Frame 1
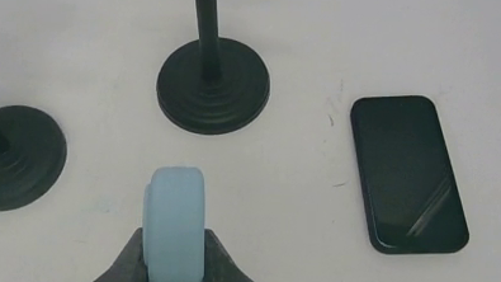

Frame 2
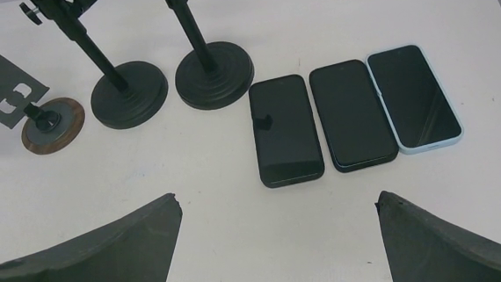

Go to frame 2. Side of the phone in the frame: right.
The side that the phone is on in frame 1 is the right.
